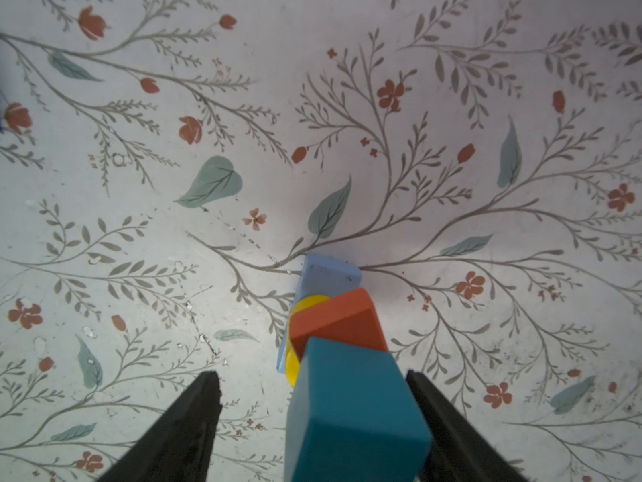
Question: Depth to the light blue block at (328, 273), please.
Answer: 5.2 inches.

Question: Of the orange block at (336, 321) and the teal block at (350, 409), which sits deeper in the scene?
Answer: The orange block.

Question: How far is it from the teal block at (350, 409) over to the orange block at (336, 321)?
Answer: 1.0 inches.

Question: What's the camera depth reading for the surface at (227, 278)?
Answer: 5.7 inches.

